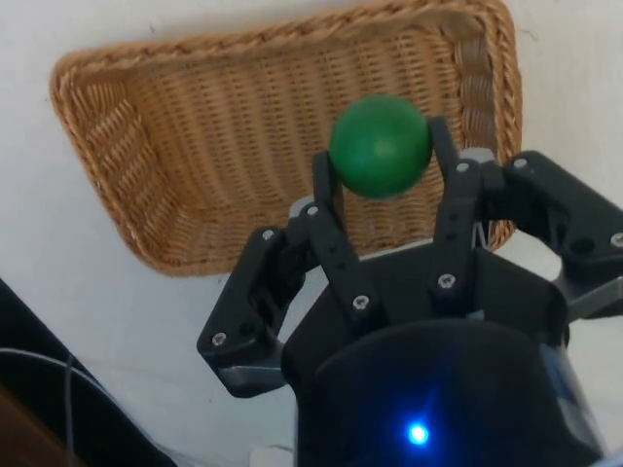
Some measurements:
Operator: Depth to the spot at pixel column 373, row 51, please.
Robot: 15.9 in, roughly.
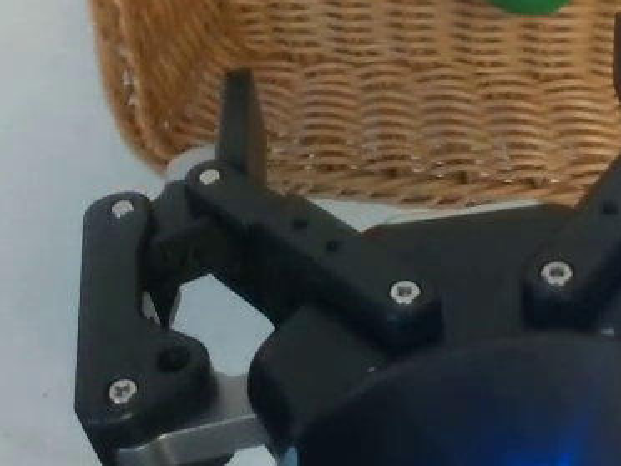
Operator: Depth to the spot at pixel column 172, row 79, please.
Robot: 14.7 in, roughly.
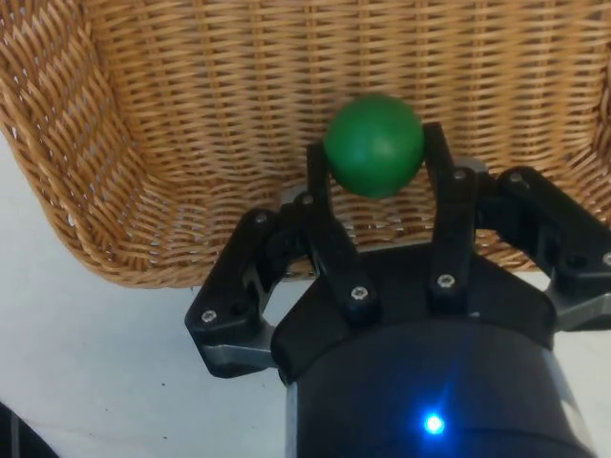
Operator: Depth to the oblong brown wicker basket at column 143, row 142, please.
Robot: 12.3 in, roughly.
